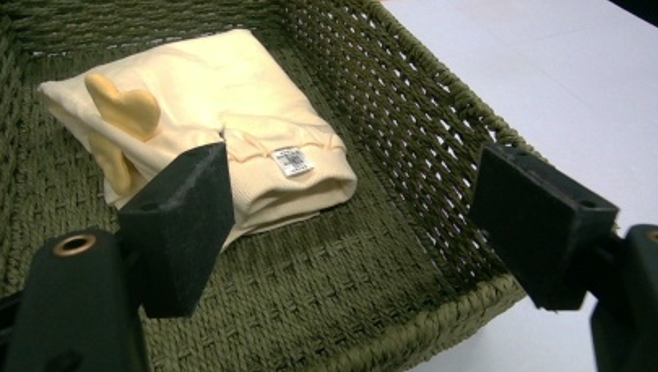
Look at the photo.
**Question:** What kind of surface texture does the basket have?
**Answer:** It has a woven, rope-like texture.

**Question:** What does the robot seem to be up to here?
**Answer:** It seems to be either picking up or putting down folded clothing at a basket.

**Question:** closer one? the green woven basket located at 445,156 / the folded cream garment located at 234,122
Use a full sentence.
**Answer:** For the green woven basket located at 445,156 versus the folded cream garment located at 234,122, closer to the camera is the green woven basket.

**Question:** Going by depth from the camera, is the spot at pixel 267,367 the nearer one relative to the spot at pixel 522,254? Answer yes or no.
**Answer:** No.

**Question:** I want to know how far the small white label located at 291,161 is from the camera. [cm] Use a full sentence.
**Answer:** From the viewpoint of this photo, the small white label located at 291,161 is 21.6 cm away.

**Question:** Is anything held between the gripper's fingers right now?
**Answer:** No, the fingers are open with nothing held between them.

